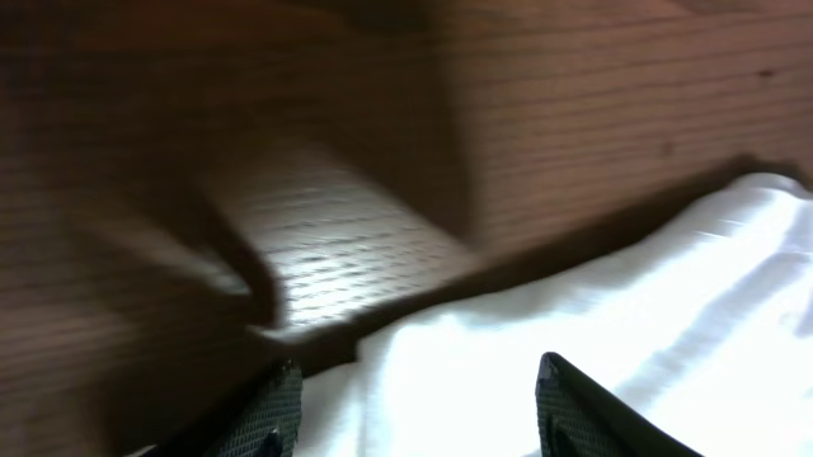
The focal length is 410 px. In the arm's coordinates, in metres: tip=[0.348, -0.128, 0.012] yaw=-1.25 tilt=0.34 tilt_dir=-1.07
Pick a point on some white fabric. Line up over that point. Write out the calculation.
White fabric: at (676, 317)
Where the gripper would land: (380, 320)
Offset right in the picture: about 0.099 m
Offset up in the picture: about -0.012 m
Picture right, in the arm's axes = (cos(yaw), sin(yaw)) = (cos(-1.25), sin(-1.25)) = (0.315, -0.949)
Picture up, in the arm's axes = (-sin(yaw), cos(yaw)) = (0.949, 0.315)
Move = offset right * picture right + offset up * picture up = 0.099 * (0.315, -0.949) + (-0.012) * (0.949, 0.315) = (0.020, -0.098) m
New position = tip + move = (0.348, -0.128) + (0.020, -0.098) = (0.368, -0.226) m
Length of the move = sqrt(0.020^2 + (-0.098)^2) = 0.100 m
Lined up before moving (within 0.02 m)? 0.100 >= 0.02, so no
